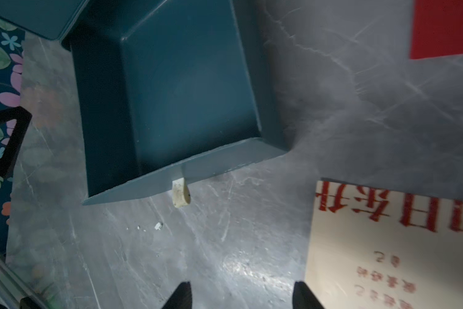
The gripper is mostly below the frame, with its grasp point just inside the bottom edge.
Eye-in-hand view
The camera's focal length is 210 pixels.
[request] Along the direction of approach, how far does the cream postcard seen at (404,268) lie ahead of the tips?
[reply] 3.0 cm
[request] do i go right to grab the cream postcard seen at (404,268)?
[reply] yes
